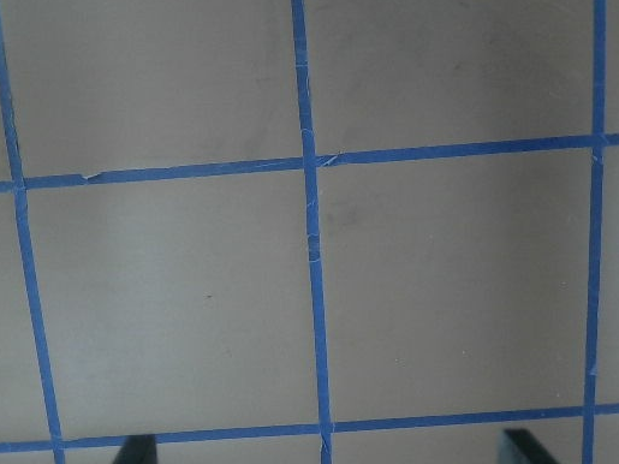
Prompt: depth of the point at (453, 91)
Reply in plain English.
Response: The distance between the camera and the point at (453, 91) comes out to 46.3 cm.

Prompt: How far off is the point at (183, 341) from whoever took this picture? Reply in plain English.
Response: In this image, the depth of the point at (183, 341) is roughly 48.8 cm.

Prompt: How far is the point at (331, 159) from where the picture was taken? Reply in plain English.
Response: The point at (331, 159) has a depth from the camera of 46.8 cm.

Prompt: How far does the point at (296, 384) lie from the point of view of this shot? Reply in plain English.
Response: The point at (296, 384) has a depth from the camera of 49.8 cm.

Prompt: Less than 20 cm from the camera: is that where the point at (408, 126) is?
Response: no

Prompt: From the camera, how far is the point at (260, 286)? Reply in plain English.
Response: Measured from the camera, the point at (260, 286) is 48.3 cm away.

